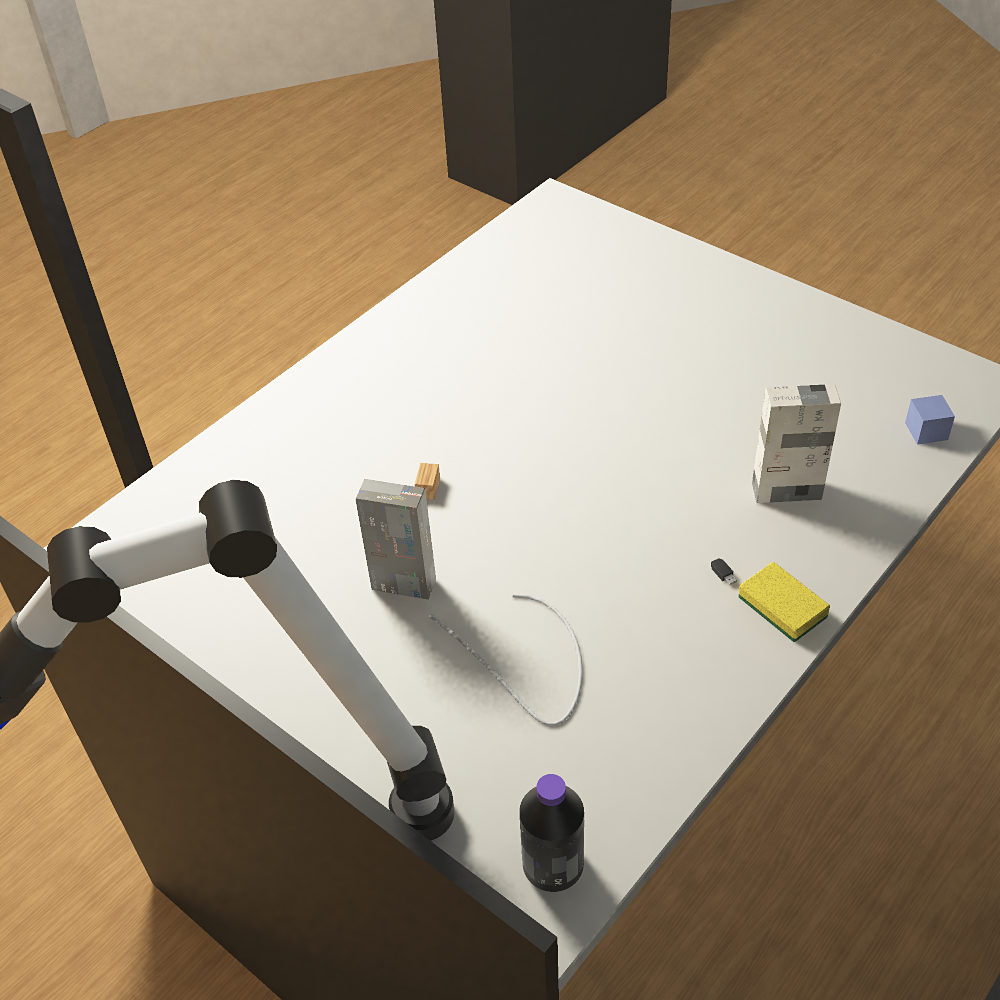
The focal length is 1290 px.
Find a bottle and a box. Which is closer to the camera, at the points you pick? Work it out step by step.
Bottle: pixel (552, 834), depth ≈ 133.6 cm
Box: pixel (396, 538), depth ≈ 163.4 cm
Comparison: 133.6 < 163.4
Closer: bottle
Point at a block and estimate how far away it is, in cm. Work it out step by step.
Pixel: (929, 419)
Edge pixels: (905, 423), (954, 416)
Size in pixels = √((954 - 905)² + (423 - 416)²) = 49 px
Actual size ≈ 7.1 cm
Distance from the camera = focal length · actual size / size in pixels = 1290 · 7.1 / 49 = 186.9 cm
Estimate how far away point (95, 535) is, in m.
1.102
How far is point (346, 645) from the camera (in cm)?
121.9
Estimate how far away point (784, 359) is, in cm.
201.2
